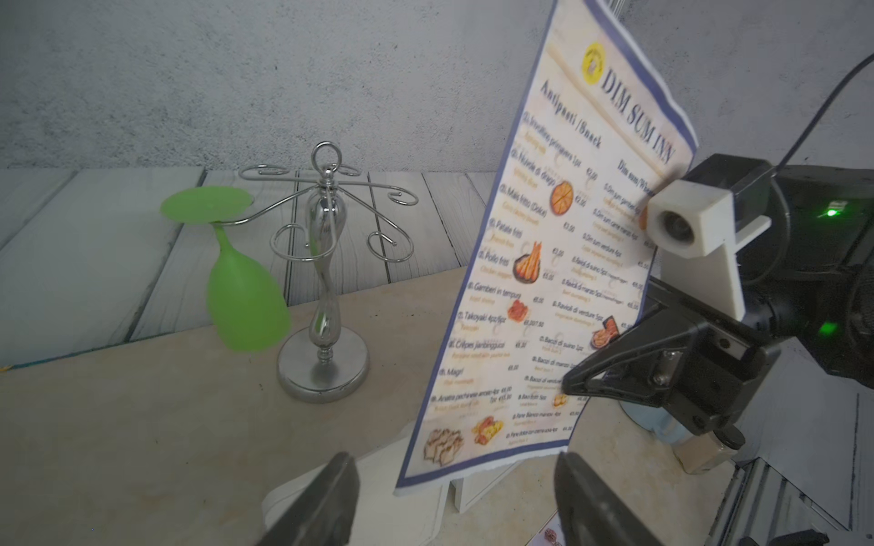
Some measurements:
* **TCP delta to the DIM SUM INN menu at x=602, y=137:** 6.9 cm right, 8.3 cm up and 8.8 cm forward.
